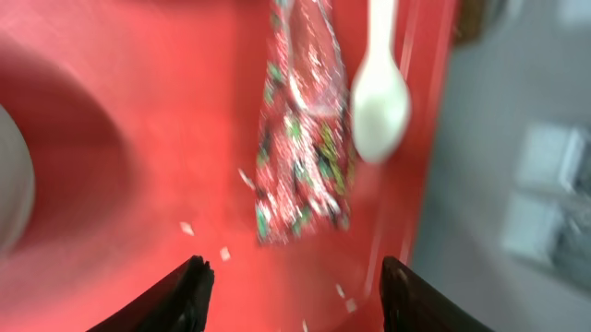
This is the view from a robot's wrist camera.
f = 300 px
Robot, how far are your fingertips from the white spoon at x=380, y=100? (Unit: millimeters)
Answer: 98
Calculate the end-effector-frame translation, excluding approach, that aligns the gripper with the red snack wrapper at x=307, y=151. (Unit: millimeters)
Answer: right: 6, then up: 15
In the wrist cam, what up/down offset separates the end effector's pointing axis from the red serving tray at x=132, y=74? (Unit: millimeters)
Answer: up: 52
Need the left-right offset of the red serving tray wrt the fingertips. (Unit: millimeters)
Answer: left: 69
How deep is the red serving tray relative to the fingertips, in the gripper's pointing direction? (Unit: millimeters)
Answer: 61
